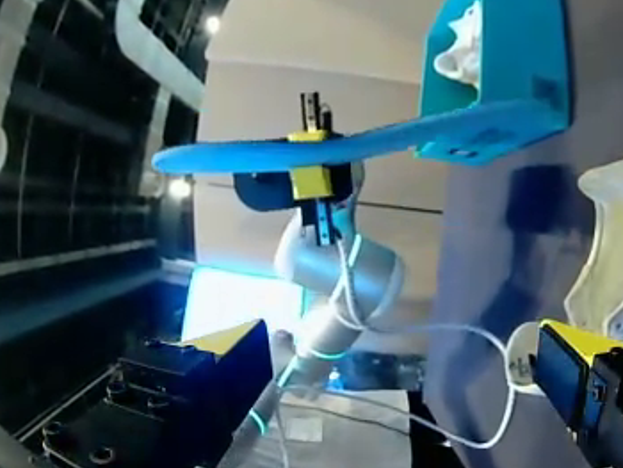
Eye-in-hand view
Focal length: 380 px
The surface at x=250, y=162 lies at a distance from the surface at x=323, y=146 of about 2 in.
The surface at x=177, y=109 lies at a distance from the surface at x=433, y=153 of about 236 in.
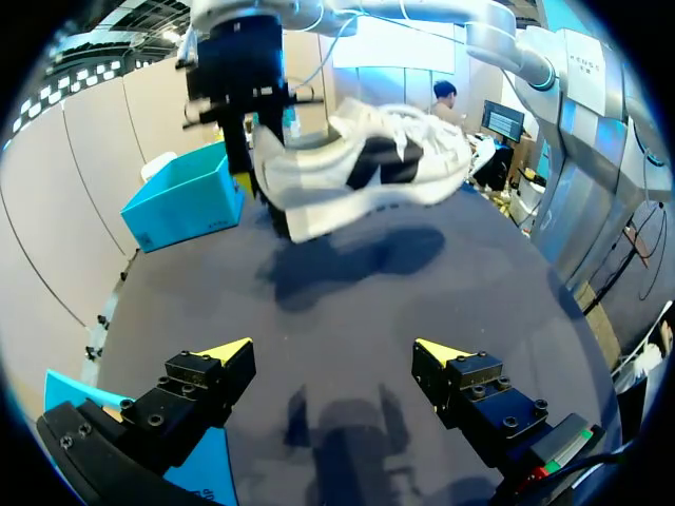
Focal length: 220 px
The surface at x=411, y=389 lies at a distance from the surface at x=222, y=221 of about 19 in.
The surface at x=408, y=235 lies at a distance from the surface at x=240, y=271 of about 12 in.
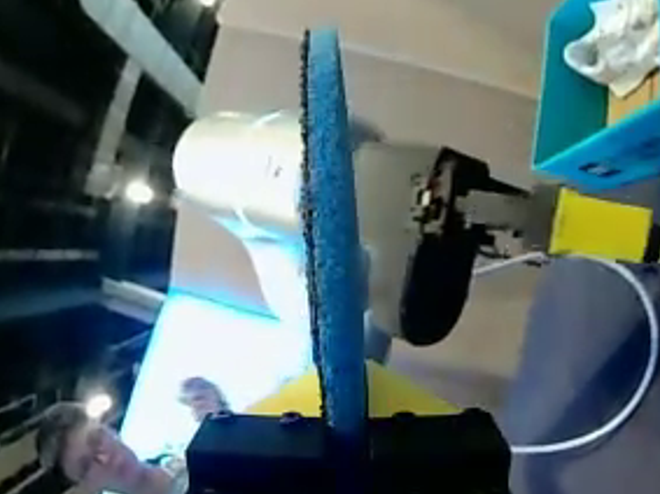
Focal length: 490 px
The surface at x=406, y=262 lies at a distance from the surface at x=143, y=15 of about 244 in.
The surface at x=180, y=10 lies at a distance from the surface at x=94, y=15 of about 62 in.
